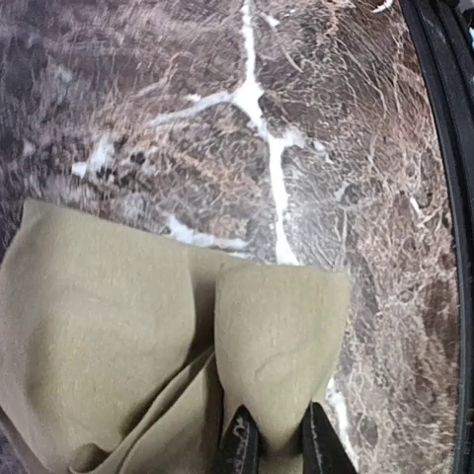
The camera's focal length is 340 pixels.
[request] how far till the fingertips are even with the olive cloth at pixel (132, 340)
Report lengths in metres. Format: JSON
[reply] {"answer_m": 0.005}
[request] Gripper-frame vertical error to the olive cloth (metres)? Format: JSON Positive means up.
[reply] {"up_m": 0.025}
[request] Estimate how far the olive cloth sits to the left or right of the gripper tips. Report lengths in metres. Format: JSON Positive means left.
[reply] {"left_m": 0.042}
